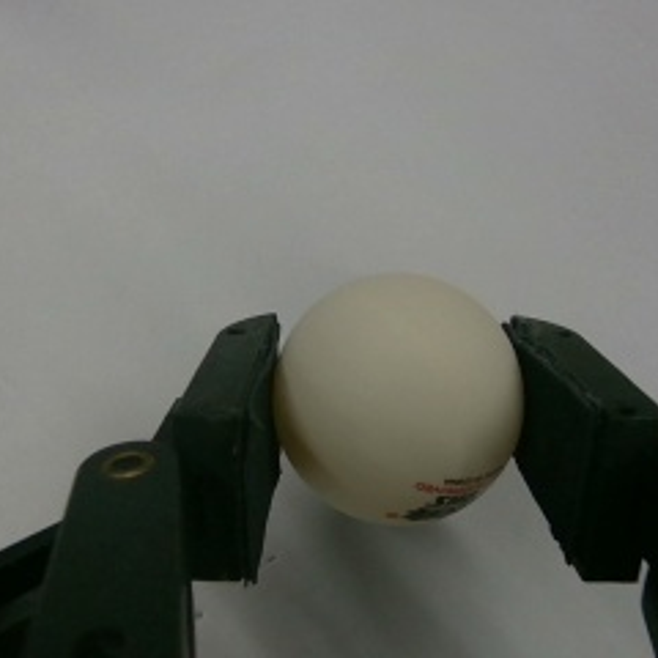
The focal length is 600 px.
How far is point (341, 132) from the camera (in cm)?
17.9
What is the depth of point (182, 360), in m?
0.14
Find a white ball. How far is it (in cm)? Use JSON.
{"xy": [396, 396], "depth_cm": 7.4}
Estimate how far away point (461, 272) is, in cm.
16.1
